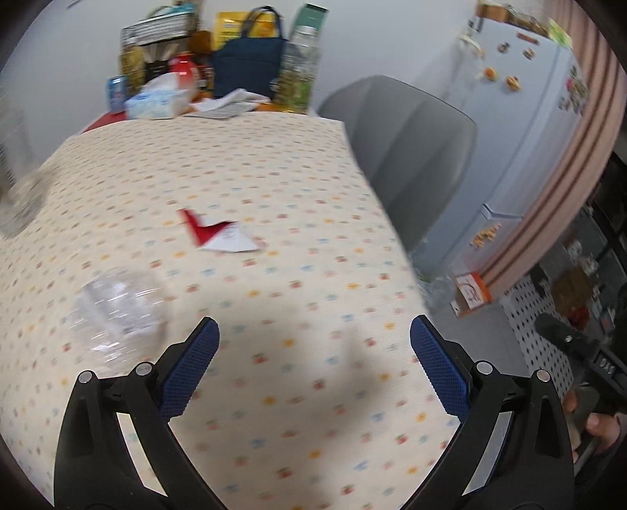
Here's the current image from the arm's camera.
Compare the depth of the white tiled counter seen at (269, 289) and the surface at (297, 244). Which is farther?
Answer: I can't answer that: there isn't a white tiled counter in the photo.
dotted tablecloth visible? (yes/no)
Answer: Yes.
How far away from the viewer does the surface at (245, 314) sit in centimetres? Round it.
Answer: Somewhere near 18 centimeters.
